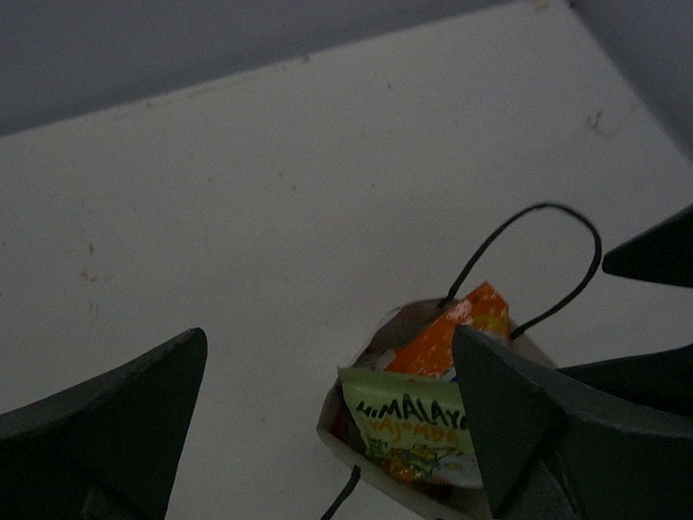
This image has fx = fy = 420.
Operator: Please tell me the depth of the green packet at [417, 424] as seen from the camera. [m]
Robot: Estimated at 0.250m.
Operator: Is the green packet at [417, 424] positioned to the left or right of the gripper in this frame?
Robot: Right, that's it.
